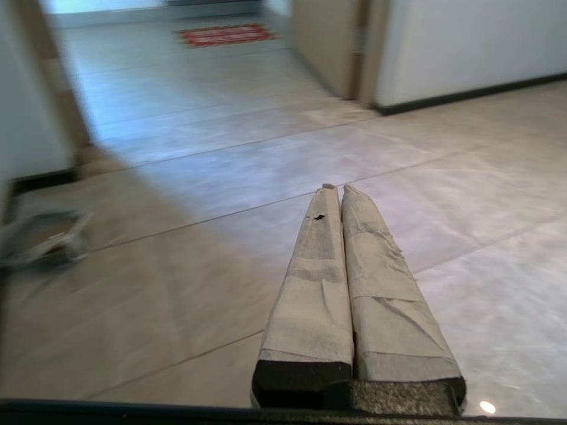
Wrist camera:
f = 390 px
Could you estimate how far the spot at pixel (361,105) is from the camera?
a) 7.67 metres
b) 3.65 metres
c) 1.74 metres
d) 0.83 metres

c) 1.74 metres

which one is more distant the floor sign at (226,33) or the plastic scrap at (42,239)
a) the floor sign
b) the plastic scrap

a) the floor sign

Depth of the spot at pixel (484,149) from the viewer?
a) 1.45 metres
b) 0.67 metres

a) 1.45 metres

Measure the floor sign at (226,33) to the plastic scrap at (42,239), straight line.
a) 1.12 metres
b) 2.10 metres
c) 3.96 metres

b) 2.10 metres

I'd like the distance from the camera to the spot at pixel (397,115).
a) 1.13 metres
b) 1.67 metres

b) 1.67 metres

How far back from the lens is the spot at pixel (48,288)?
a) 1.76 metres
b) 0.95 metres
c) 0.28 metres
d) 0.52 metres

b) 0.95 metres

